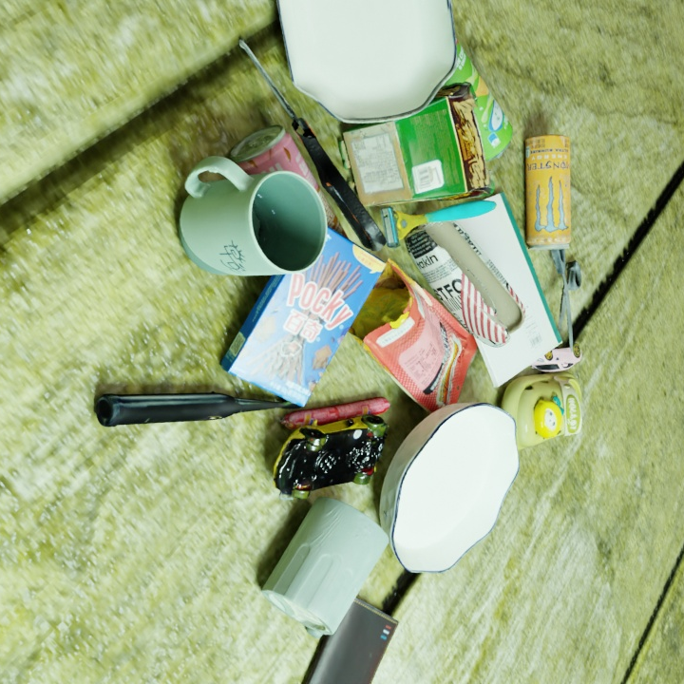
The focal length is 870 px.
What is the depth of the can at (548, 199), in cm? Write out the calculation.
Endpoints: (548, 134), (548, 249)
True size ~ 15.1 cm
Size in pixels = 249 - 134 = 115 px
Depth = focal length * true size / size in pixels = 870 * 15.1 / 115 = 114.2 cm
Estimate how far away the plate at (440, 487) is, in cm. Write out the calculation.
Endpoints: (484, 402), (409, 571)
True size ~ 20.6 cm
Size in pixels = sqrt((484 - 409)**2 + (571 - 402)**2) = 185 px
Depth = focal length * true size / size in pixels = 870 * 20.6 / 185 = 96.9 cm
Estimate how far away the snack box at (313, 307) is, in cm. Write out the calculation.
Endpoints: (348, 239), (260, 388)
True size ~ 15.7 cm
Size in pixels = sqrt((348 - 260)**2 + (388 - 239)**2) = 173 px
Depth = focal length * true size / size in pixels = 870 * 15.7 / 173 = 79.0 cm
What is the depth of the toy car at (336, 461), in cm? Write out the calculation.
Endpoints: (273, 468), (384, 442)
True size ~ 11.2 cm
Size in pixels = sqrt((384 - 273)**2 + (468 - 442)**2) = 114 px
Depth = focal length * true size / size in pixels = 870 * 11.2 / 114 = 85.5 cm
